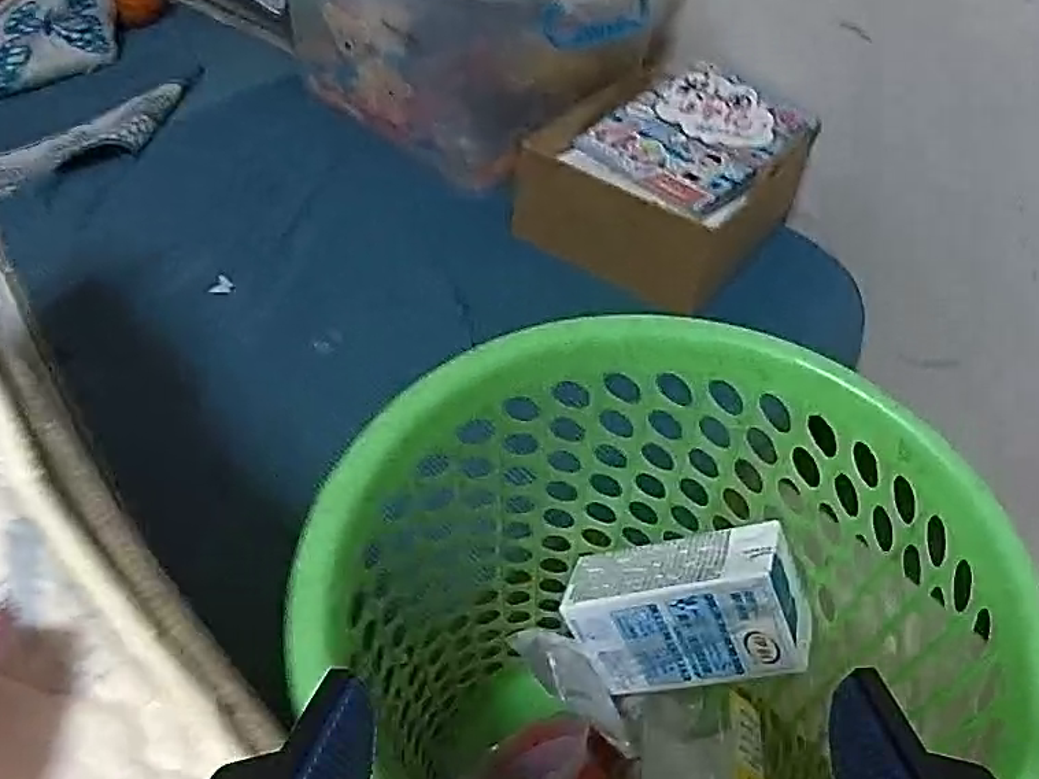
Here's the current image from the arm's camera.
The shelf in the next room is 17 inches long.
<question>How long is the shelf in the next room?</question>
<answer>17 inches</answer>
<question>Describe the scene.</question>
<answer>A green perforated basket holds a white-and-blue carton and some clear packaging, with two dark gripper tips at the bottom edge. Behind it, on a dark blue surface, are a brown cardboard box with a colourful printed item and a translucent plastic container. Patterned fabric lies at the upper left, and something pale and soft-looking is at the lower left.</answer>
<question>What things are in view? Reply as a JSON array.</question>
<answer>["green perforated basket", "white-and-blue carton", "clear plastic packaging", "brown cardboard box", "colourful printed item", "translucent plastic container", "patterned cloth", "blue surface", "gripper tips"]</answer>
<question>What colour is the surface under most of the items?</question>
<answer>Dark blue</answer>
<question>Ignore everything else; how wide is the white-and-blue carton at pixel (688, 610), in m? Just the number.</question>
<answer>0.075</answer>
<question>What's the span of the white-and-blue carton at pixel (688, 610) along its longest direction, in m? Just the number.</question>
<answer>0.116</answer>
